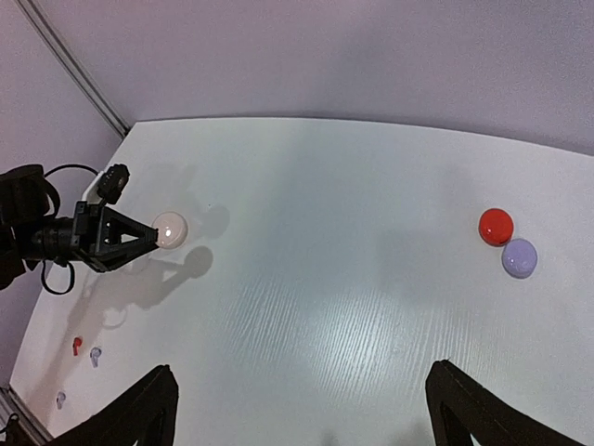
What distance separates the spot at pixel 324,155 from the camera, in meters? Its depth is about 0.497 m.
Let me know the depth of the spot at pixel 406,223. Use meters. Around 0.406 m.
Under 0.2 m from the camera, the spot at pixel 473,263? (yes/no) No.
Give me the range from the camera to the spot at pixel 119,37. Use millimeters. Roughly 474 mm from the viewpoint.
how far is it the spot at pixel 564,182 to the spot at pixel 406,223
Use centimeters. 28.0 cm or so.
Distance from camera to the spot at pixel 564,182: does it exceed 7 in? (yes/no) Yes.
